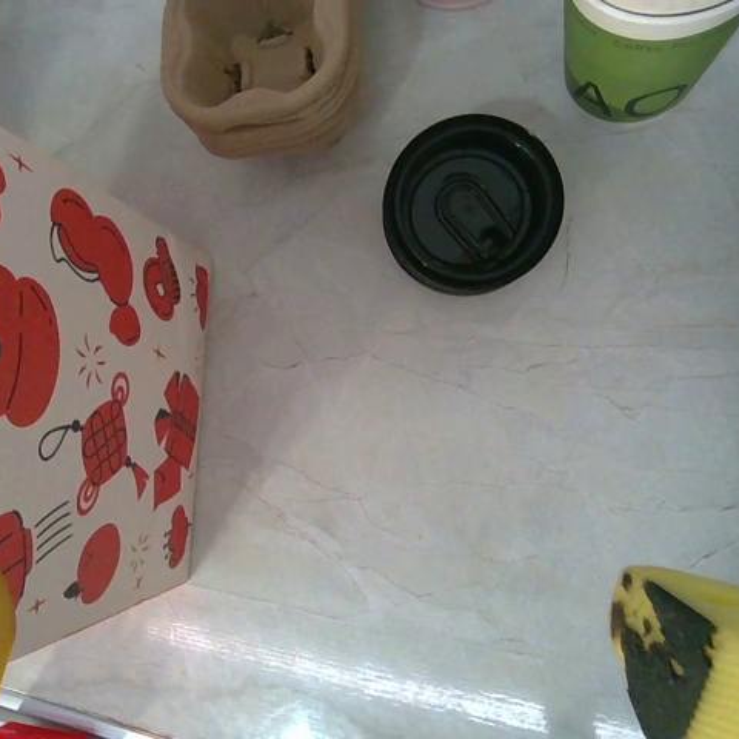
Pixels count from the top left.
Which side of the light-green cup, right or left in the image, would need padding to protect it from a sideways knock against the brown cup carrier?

left

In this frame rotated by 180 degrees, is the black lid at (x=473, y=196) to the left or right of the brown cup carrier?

left

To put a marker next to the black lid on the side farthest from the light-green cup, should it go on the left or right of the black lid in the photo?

left

